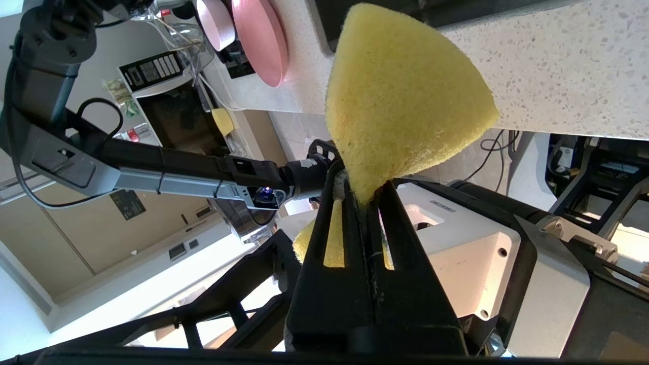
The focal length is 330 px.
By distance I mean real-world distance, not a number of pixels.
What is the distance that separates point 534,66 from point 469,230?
208mm

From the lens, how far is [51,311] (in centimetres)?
308.3

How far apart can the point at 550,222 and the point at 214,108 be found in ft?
4.144

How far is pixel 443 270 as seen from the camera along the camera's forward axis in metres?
0.376

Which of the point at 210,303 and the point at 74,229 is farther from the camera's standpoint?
the point at 74,229

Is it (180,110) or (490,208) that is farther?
(180,110)

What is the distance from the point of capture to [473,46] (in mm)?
305

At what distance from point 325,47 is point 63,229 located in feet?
11.940

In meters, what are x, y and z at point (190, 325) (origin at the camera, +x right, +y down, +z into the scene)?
(-0.144, 0.152, 0.345)

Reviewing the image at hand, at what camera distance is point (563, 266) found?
34.6cm

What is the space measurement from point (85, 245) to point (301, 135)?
2.431m

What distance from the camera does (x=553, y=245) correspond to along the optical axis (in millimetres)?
380

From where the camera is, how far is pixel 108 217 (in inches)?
129.37

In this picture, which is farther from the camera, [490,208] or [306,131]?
[306,131]

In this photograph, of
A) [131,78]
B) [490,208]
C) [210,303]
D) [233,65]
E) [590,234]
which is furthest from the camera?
[131,78]

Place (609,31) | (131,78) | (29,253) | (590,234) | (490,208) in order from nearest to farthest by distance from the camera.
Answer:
(609,31) < (490,208) < (590,234) < (131,78) < (29,253)

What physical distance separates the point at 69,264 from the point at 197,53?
314.8 cm

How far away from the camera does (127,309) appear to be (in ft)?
10.371

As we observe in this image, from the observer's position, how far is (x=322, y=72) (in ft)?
1.865

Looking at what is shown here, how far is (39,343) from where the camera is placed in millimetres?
2851

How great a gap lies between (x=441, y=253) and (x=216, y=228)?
12.004 feet

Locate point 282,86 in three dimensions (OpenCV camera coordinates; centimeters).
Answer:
(-9.9, -22.2, 74.8)

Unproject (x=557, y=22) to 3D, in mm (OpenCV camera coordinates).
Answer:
(174, -121, 242)
